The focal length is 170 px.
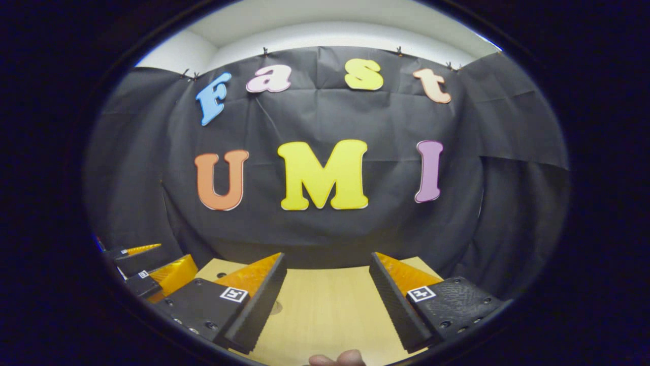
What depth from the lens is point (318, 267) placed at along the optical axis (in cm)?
72.6

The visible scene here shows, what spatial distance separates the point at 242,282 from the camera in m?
0.082

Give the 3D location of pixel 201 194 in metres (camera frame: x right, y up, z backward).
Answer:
(-0.646, -0.044, -0.668)

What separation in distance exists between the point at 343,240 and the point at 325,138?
516 millimetres

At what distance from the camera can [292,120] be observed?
2.238 feet

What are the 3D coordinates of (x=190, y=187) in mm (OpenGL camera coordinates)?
(-715, 1, -646)

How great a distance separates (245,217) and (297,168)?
0.358m

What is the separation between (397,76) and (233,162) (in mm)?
1061

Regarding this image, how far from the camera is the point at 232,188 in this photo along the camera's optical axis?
26.74 inches

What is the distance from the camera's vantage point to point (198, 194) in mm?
665

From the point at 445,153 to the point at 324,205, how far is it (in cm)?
69.3

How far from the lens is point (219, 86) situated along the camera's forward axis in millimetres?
659

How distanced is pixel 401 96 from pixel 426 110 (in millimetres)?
162

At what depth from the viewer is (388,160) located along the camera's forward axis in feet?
2.219

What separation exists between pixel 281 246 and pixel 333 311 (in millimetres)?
405

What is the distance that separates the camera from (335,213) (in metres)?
0.686

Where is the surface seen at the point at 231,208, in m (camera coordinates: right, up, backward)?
(-0.449, -0.111, -0.679)

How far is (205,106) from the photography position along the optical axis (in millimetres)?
647
